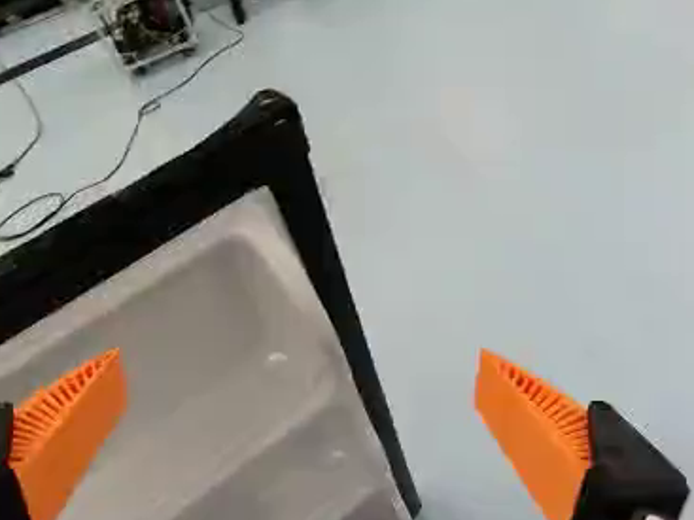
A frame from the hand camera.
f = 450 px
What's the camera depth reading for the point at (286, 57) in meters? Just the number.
2.3
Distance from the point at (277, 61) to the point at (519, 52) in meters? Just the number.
1.2
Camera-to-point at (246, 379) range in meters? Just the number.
0.3
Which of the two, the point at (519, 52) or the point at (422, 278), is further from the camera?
point at (519, 52)
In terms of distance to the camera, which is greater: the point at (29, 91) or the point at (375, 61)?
point at (29, 91)
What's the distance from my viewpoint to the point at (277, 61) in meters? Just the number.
2.3
